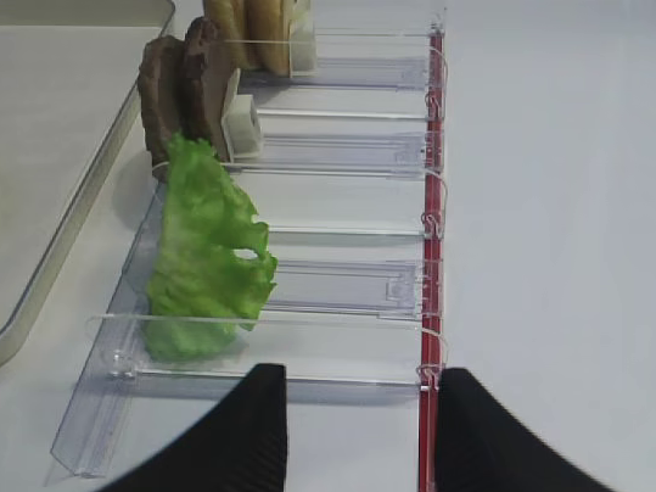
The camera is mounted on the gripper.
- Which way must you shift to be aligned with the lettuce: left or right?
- Pretty sure it's left.
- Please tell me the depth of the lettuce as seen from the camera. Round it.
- Estimated at 30 cm.
